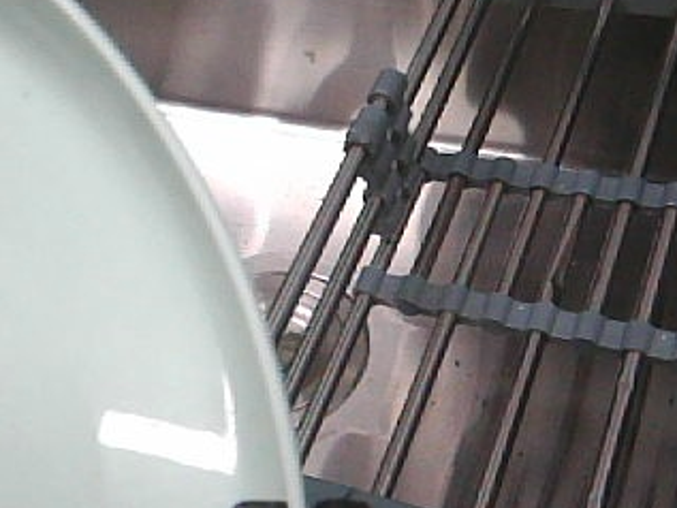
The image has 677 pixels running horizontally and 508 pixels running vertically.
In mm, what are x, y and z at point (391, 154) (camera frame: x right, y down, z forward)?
(25, -45, 481)

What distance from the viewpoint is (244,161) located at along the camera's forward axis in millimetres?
648

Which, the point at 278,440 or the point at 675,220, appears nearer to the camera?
the point at 278,440

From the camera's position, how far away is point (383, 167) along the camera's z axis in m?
0.475

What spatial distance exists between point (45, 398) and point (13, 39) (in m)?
0.051

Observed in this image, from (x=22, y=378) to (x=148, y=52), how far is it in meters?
0.591

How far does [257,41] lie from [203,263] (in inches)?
21.36

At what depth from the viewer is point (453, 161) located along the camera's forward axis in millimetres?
503

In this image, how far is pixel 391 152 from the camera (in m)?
0.481

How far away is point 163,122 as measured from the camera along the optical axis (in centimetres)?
13.5

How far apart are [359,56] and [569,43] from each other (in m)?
0.156

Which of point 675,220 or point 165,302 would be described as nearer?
point 165,302

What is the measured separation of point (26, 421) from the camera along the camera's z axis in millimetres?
143

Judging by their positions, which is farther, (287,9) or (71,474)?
(287,9)

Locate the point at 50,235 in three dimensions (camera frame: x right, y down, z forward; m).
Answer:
(-0.040, -0.002, 0.145)

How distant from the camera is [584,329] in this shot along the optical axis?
1.379 feet

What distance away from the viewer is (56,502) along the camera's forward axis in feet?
0.461
